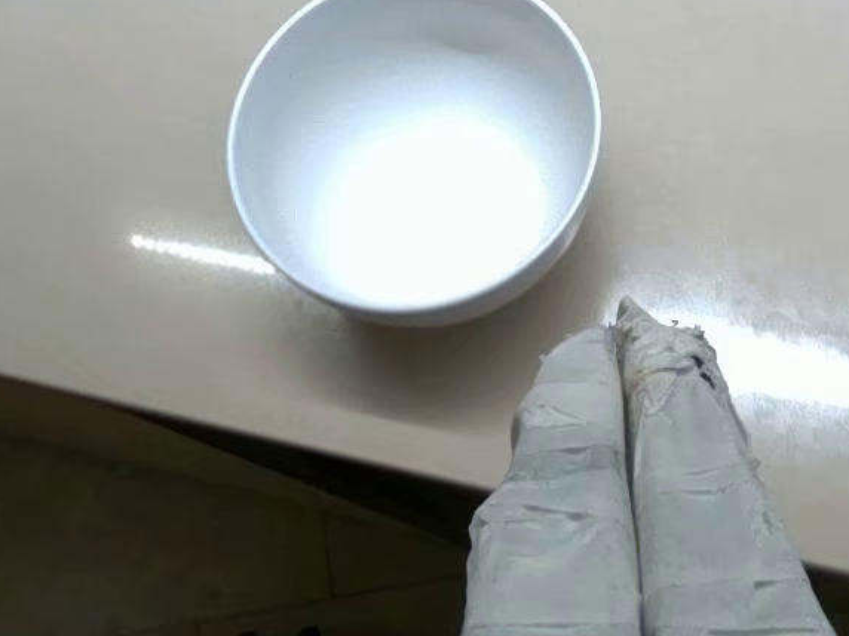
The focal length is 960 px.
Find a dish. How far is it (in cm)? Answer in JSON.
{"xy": [416, 122], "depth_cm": 33.5}
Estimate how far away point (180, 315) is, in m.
0.35
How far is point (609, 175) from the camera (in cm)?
34.8
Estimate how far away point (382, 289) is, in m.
0.33
